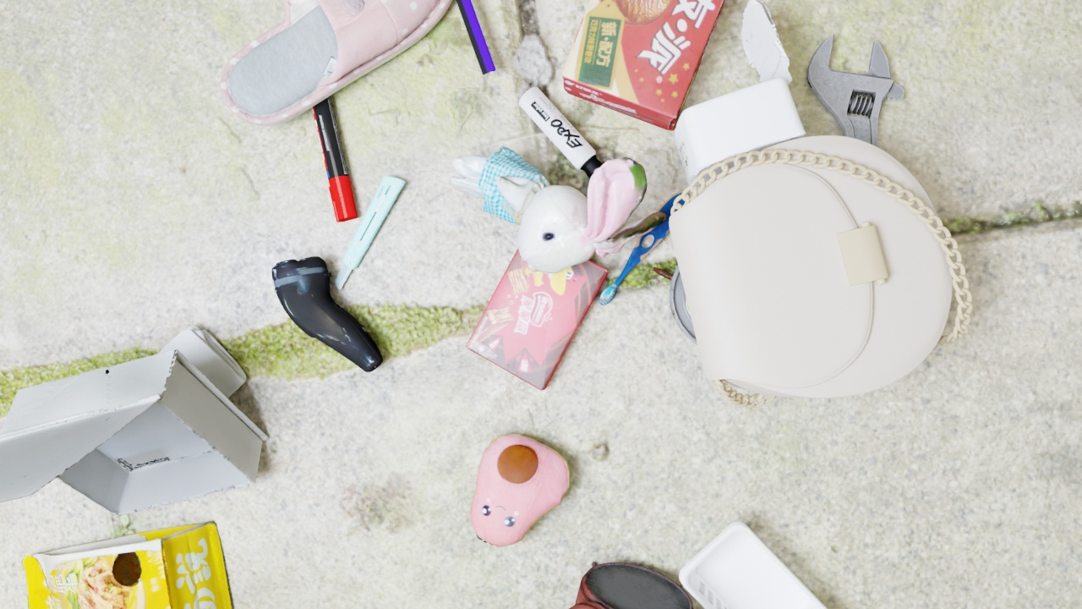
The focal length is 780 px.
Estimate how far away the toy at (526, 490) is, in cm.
74.7
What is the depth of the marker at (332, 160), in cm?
78.1
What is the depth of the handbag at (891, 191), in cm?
65.1
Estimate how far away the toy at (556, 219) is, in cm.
70.1
